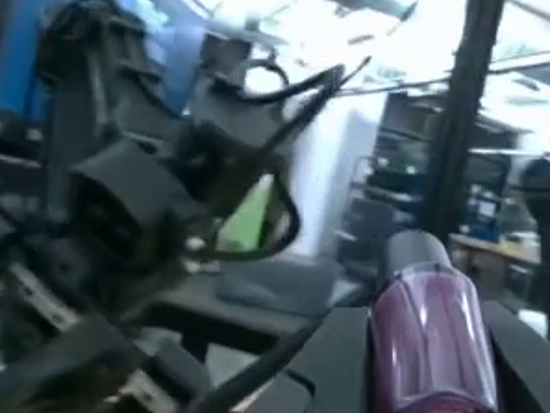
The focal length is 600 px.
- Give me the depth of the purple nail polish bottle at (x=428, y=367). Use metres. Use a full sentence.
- Judging by eye, the purple nail polish bottle at (x=428, y=367) is 0.075 meters from the camera.
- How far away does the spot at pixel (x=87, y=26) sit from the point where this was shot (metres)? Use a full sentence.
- The spot at pixel (x=87, y=26) appears at a camera distance of 0.565 meters.
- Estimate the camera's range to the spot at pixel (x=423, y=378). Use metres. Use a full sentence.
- From where the picture was taken, the spot at pixel (x=423, y=378) is about 0.074 meters away.
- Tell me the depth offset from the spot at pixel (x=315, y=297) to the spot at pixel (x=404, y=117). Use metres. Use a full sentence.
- The additional distance from the camera to the spot at pixel (x=404, y=117), beyond the spot at pixel (x=315, y=297), is 3.077 meters.
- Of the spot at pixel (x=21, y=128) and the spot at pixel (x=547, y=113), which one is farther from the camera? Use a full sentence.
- Between the spot at pixel (x=547, y=113) and the spot at pixel (x=21, y=128), the object deeper in the scene is the spot at pixel (x=547, y=113).
